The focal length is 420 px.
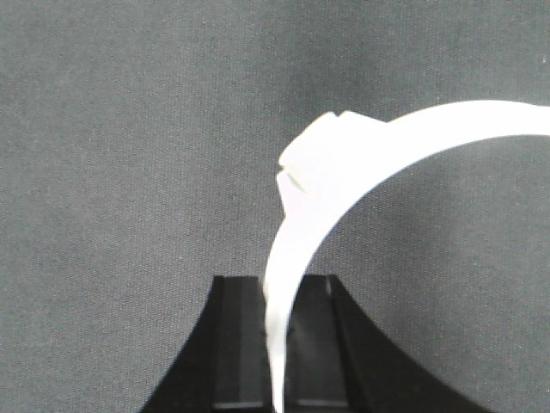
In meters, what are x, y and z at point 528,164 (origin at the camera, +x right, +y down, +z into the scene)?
(0.165, -0.018, 0.278)

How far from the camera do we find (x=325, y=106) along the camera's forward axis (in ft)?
0.978

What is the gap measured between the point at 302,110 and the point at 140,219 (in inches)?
5.63

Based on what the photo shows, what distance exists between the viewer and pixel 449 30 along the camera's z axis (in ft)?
0.940

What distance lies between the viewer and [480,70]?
283mm

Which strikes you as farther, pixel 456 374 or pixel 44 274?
pixel 44 274

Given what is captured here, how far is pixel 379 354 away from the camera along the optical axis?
8.2cm

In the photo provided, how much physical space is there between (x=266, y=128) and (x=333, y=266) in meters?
0.107

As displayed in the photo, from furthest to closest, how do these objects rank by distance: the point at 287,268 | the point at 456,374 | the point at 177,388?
the point at 456,374
the point at 287,268
the point at 177,388

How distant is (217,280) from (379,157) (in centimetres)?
5.3

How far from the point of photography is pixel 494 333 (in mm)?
279

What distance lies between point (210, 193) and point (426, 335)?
0.581ft

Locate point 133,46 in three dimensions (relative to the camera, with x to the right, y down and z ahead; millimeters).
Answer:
(-104, -108, 318)

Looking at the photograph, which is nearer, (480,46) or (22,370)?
(480,46)

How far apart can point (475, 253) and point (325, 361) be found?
22.8cm

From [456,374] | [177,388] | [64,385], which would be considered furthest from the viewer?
[64,385]

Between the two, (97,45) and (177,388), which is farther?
(97,45)

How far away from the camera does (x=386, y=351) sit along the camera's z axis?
8.3 centimetres

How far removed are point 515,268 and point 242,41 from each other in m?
0.240

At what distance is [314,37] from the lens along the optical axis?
30.0cm

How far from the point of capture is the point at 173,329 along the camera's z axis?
31.0 cm

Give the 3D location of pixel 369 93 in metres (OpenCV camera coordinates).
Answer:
(0.065, -0.068, 0.294)

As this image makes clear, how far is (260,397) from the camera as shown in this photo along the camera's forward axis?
8.0 centimetres
